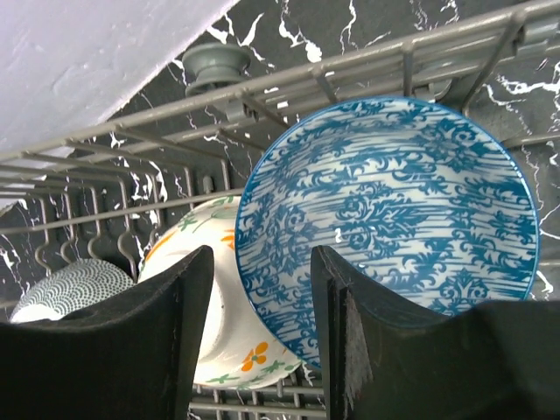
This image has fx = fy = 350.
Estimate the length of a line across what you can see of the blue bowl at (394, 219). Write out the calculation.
True size ≈ 11.2 cm
Edges: (238, 264), (521, 172)
Size in the image = sqrt((521 - 238)^2 + (264 - 172)^2) = 298 px
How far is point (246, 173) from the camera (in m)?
0.227
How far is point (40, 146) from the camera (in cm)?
15.9
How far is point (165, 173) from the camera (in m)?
0.249
